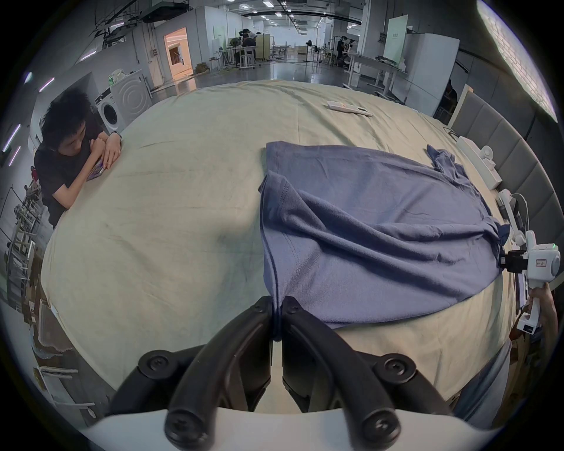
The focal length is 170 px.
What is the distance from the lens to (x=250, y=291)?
0.17 metres

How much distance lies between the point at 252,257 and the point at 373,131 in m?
0.44

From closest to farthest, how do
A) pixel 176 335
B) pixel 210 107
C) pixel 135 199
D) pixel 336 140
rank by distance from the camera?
pixel 176 335 < pixel 135 199 < pixel 336 140 < pixel 210 107

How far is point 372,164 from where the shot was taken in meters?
0.27

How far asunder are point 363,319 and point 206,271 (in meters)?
0.18

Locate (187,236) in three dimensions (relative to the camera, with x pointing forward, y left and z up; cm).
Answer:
(20.2, 12.8, -1.4)

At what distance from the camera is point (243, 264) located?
0.18 metres

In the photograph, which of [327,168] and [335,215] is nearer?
[335,215]

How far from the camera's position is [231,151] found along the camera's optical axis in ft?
0.96

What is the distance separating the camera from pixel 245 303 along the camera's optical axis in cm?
16.3

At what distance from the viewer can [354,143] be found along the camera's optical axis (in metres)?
0.32

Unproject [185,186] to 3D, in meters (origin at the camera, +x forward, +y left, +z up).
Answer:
(0.248, 0.163, 0.067)

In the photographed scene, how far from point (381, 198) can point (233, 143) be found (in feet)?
0.98

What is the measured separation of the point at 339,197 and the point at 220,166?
206mm

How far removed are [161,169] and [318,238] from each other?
1.096 feet

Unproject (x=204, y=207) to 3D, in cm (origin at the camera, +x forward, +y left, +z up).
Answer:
(22.5, 11.2, 2.7)

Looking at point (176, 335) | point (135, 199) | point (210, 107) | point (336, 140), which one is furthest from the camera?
point (210, 107)

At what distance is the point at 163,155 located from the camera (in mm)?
304

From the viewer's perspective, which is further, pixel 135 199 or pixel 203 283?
pixel 135 199

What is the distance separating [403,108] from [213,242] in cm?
104.2

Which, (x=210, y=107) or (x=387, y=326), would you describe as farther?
(x=210, y=107)

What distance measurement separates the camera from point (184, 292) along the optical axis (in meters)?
0.17

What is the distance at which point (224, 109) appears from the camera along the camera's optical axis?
0.42m
